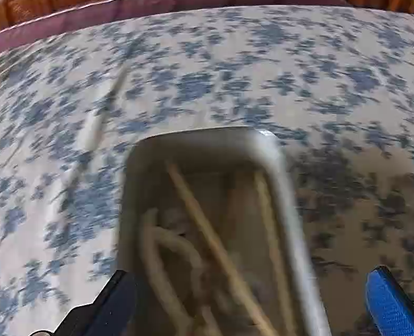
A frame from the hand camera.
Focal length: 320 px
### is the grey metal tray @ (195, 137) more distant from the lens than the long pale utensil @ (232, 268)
Yes.

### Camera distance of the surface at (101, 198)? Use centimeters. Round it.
30 centimeters.

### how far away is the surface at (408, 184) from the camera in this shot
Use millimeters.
274 millimeters.

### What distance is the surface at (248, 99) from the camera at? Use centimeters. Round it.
38 centimeters.

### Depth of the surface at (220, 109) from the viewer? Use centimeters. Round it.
37 centimeters.

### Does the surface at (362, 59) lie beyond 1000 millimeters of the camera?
No.

